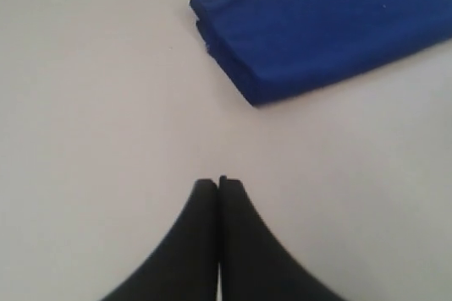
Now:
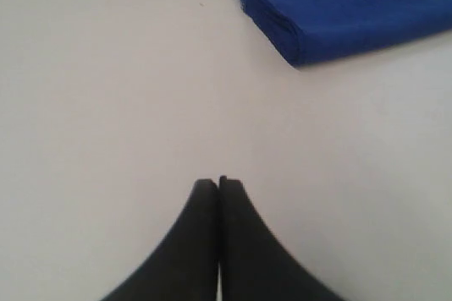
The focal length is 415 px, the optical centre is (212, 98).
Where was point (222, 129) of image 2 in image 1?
[194, 168]
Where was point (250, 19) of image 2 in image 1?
[214, 60]
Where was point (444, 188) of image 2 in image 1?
[374, 209]
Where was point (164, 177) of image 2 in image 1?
[148, 215]
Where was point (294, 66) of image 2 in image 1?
[253, 105]
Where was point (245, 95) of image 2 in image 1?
[212, 134]
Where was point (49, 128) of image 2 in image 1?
[44, 177]
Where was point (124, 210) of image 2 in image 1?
[115, 248]
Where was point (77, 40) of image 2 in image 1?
[61, 89]
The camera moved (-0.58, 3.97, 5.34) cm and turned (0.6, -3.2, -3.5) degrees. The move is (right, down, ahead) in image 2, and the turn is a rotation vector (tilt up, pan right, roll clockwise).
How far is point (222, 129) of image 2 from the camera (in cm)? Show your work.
Same point in image 1: (194, 168)
Lens distortion: small
Without the rotation = (194, 168) rotated by (-0.6, 3.2, 3.5) degrees = (213, 172)
Parallax in y = 172 − 129 = 43 px
Pixels from centre = 172 − 98 = 74 px
Depth = (focal length × move down − pixels from centre × move ahead) ÷ parallax = (415 × 3.97 − 74 × 5.34) ÷ 43 = (1647.55 − 395.16) ÷ 43 = 1252.39 ÷ 43 = 29.1 cm
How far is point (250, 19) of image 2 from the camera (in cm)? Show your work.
Same point in image 1: (214, 60)
Lens distortion: small
Without the rotation = (214, 60) rotated by (-0.6, 3.2, 3.5) degrees = (239, 65)
Parallax in y = 65 − 19 = 46 px
Pixels from centre = 65 − 98 = -33 px
Depth = (focal length × move down − pixels from centre × move ahead) ÷ parallax = (415 × 3.97 − (-33) × 5.34) ÷ 46 = (1647.55 − (-176.22)) ÷ 46 = 1823.77 ÷ 46 = 39.6 cm
